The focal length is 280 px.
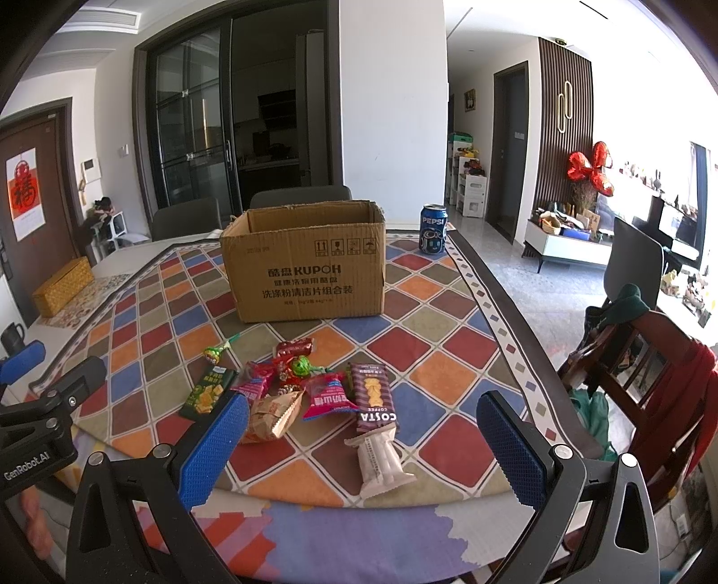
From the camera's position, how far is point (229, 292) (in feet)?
1.668

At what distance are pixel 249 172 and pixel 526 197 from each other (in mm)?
3288

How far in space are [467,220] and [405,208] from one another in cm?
219.8

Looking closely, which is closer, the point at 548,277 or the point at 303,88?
the point at 303,88

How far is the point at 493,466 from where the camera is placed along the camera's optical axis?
0.217 m

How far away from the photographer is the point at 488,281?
52.0 centimetres

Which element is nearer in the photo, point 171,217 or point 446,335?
point 446,335

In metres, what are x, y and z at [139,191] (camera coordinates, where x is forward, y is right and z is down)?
(1.440, -1.688, -0.895)

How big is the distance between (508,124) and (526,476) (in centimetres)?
394.1

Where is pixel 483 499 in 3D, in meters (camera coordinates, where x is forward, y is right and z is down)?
(0.192, 0.111, 0.175)

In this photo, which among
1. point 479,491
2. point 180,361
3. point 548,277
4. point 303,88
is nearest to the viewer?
point 479,491

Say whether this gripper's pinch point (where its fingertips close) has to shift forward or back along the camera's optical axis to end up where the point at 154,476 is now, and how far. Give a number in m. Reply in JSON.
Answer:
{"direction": "back", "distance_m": 0.081}

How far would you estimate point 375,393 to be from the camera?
0.290 m

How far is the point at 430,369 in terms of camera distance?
338 mm

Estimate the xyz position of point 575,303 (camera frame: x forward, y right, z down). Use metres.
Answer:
(1.734, 1.704, -0.045)

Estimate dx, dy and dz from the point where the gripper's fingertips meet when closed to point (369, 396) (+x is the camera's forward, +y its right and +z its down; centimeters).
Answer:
(15.5, 0.6, 5.6)

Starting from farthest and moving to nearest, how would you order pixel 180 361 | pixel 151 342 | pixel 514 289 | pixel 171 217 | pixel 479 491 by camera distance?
pixel 514 289 → pixel 171 217 → pixel 151 342 → pixel 180 361 → pixel 479 491

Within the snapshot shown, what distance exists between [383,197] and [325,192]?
747mm

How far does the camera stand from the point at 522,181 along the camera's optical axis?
2.537 m

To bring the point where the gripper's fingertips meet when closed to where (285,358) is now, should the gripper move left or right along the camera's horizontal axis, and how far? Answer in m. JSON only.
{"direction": "left", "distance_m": 0.096}

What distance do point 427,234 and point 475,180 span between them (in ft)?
10.797

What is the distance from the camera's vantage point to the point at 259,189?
3.222m

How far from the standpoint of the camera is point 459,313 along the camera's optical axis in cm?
43.6

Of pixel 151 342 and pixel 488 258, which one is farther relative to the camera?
pixel 488 258

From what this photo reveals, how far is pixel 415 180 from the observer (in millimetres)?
1467

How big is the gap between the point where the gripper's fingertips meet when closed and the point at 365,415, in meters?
0.154

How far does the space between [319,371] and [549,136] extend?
276.1cm
